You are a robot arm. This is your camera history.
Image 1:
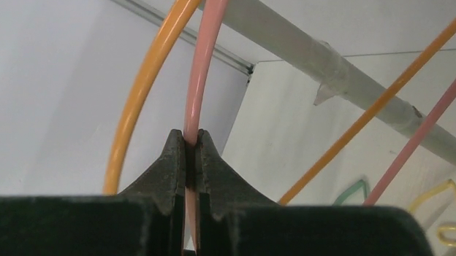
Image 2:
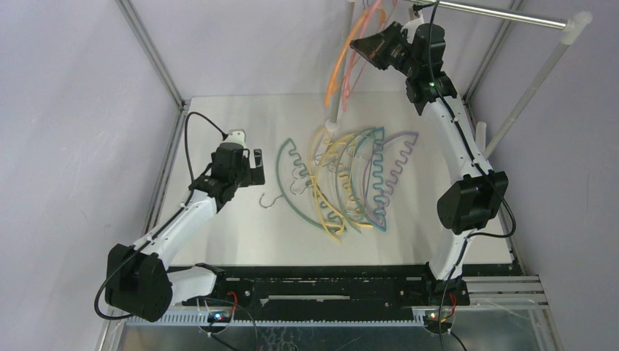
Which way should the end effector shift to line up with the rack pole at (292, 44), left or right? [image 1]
Easy: right.

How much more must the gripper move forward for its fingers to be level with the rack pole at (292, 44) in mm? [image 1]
That'd be 52 millimeters.

